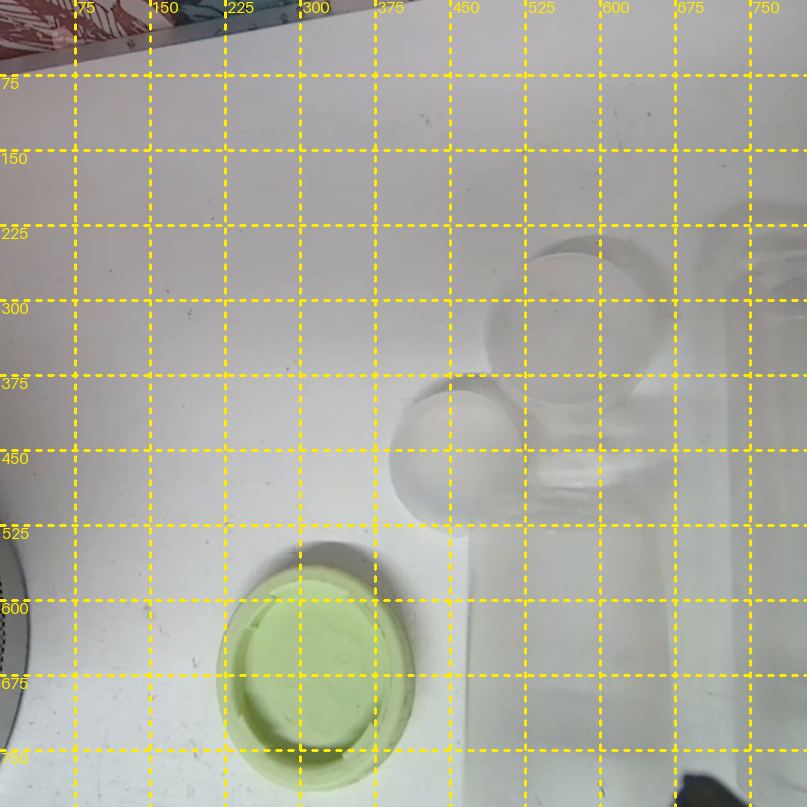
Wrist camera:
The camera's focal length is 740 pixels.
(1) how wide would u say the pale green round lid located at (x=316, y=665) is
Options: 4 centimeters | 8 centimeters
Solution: 8 centimeters
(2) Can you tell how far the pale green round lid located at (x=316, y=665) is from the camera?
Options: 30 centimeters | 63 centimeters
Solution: 30 centimeters
